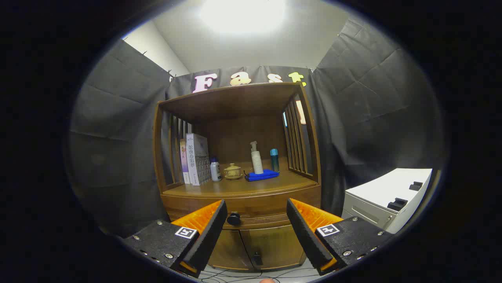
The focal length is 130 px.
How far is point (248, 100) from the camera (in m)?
0.516
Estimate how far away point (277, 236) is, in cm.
34.1
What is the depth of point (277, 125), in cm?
74.7
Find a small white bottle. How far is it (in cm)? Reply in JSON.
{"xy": [255, 153], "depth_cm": 64.5}
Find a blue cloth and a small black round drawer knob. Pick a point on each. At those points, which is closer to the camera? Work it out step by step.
Blue cloth: at (269, 174), depth ≈ 55.5 cm
Small black round drawer knob: at (234, 218), depth ≈ 31.1 cm
Compare the depths: 31.1 < 55.5
Answer: small black round drawer knob
